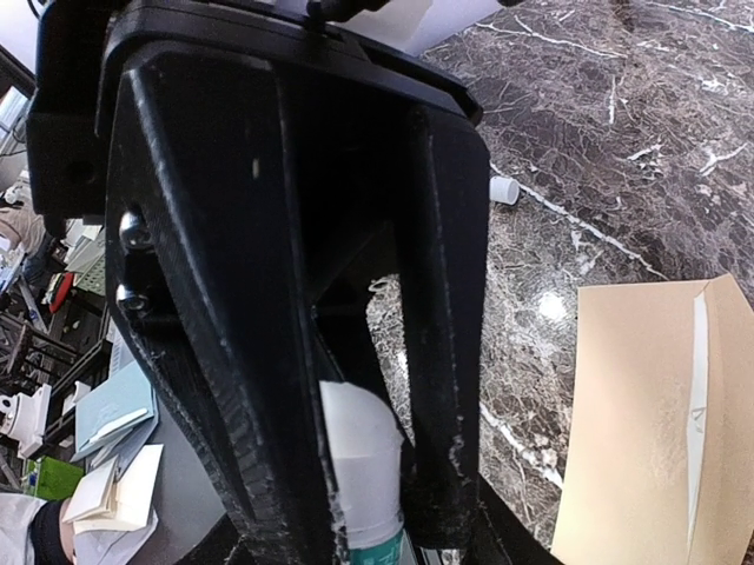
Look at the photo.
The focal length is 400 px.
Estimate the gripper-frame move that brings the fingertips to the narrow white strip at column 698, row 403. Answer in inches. In the end effector's own frame, reaching the narrow white strip at column 698, row 403 takes a move of 8.5 inches to the right, 2.6 inches down and 3.1 inches forward.
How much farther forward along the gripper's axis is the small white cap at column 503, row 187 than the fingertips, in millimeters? 289 millimeters or so.
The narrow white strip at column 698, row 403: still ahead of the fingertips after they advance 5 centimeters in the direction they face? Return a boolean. true
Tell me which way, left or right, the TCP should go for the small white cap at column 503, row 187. Easy: right.
